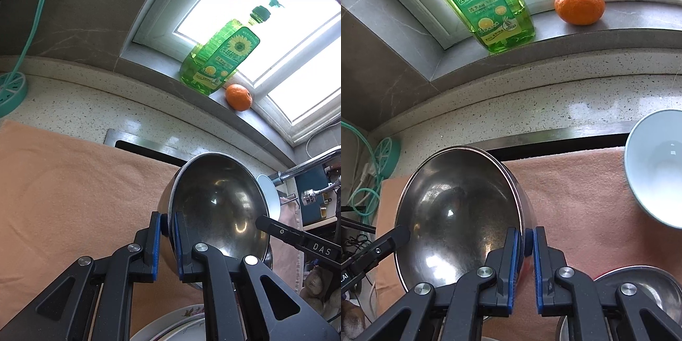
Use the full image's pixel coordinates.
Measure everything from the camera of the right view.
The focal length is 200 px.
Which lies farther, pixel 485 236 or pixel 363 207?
pixel 363 207

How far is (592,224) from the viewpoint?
0.189 meters

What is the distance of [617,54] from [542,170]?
0.700 feet

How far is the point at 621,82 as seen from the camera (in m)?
0.268

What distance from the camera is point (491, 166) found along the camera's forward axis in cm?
14.9

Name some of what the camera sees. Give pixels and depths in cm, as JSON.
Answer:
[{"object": "smaller steel bowl", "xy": [651, 290], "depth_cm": 10.7}, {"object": "white bowl", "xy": [681, 169], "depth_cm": 14.4}]

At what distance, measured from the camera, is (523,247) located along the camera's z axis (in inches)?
4.33

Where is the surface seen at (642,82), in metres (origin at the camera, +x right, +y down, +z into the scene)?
(0.207, -0.147, 0.252)

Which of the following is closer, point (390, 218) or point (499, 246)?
point (499, 246)

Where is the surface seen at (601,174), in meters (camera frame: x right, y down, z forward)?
(0.097, 0.004, 0.205)

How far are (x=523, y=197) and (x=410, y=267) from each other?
13.3 cm

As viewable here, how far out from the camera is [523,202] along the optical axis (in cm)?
12.3

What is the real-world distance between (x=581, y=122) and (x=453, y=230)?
223 mm

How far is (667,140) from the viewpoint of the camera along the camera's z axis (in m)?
0.147

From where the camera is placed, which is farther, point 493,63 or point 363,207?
point 363,207

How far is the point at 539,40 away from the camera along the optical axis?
0.256 metres

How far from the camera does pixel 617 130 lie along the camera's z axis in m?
0.244

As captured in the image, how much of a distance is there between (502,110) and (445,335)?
34.5 centimetres
